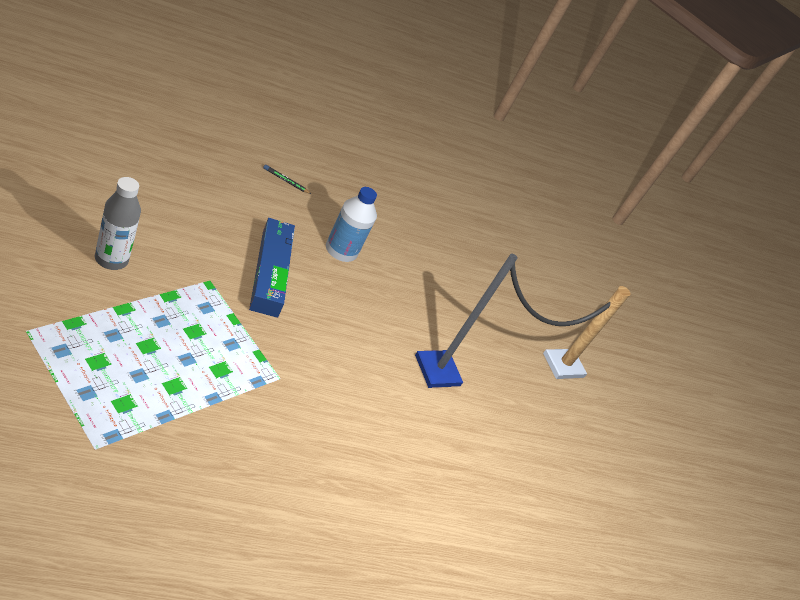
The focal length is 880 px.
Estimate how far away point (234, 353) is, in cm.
132.9
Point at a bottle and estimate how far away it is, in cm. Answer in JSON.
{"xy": [119, 226], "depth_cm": 128.5}
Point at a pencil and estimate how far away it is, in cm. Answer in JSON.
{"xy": [285, 179], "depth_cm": 164.0}
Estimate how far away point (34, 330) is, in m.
1.22
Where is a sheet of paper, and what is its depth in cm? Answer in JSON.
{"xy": [150, 361], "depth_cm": 126.2}
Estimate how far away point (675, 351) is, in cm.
175.4
